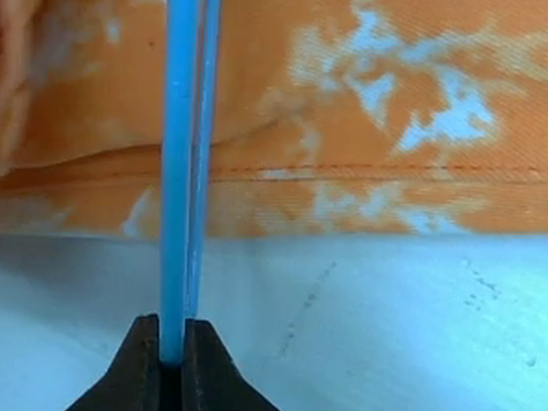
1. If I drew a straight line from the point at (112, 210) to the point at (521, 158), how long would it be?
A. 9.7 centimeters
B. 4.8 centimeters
A.
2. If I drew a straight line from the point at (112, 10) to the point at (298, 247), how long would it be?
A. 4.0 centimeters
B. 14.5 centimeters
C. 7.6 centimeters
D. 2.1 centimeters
C.
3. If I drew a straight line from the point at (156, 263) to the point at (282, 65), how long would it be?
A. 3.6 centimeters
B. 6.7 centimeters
B.
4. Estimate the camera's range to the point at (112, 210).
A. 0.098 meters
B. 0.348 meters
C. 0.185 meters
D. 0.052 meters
C.
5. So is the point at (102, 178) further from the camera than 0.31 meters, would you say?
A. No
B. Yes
A.
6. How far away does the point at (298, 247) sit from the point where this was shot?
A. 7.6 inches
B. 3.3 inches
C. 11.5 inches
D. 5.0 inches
A.
